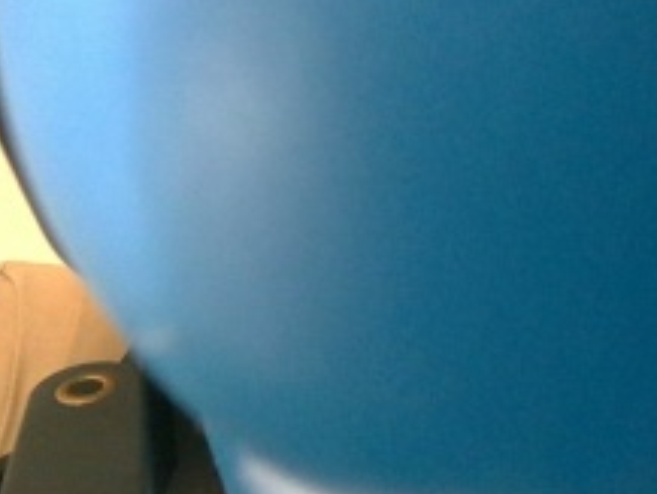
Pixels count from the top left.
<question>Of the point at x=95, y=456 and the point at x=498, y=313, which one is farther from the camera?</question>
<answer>the point at x=95, y=456</answer>
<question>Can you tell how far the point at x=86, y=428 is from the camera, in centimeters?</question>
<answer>7.6 centimeters</answer>
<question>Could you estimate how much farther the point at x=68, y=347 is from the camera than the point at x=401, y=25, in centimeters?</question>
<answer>38.2 centimeters</answer>
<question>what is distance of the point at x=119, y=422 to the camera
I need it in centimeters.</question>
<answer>7.6 centimeters</answer>
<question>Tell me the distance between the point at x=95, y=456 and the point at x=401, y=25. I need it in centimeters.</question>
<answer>5.5 centimeters</answer>
